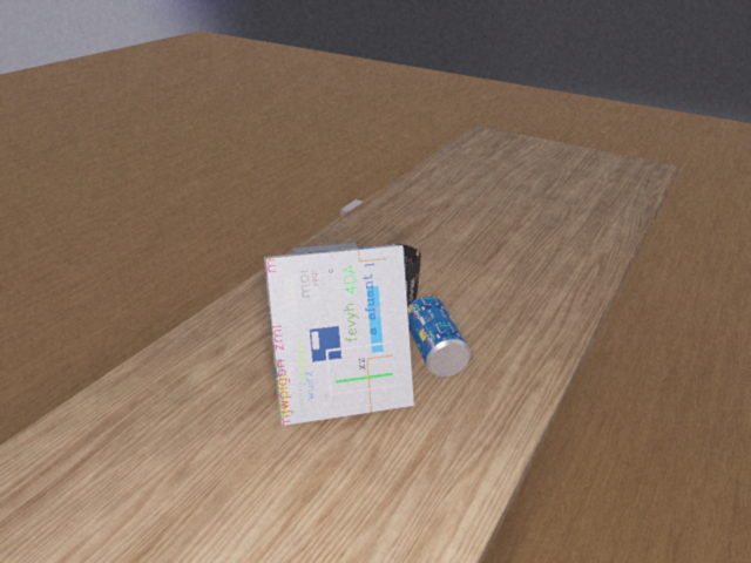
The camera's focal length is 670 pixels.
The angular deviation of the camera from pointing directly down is 59 degrees.
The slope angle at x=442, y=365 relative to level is 90 degrees.
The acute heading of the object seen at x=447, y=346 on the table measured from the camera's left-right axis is 77 degrees.
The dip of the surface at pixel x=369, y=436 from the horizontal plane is 0 degrees.
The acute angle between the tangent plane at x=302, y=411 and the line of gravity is 25 degrees.
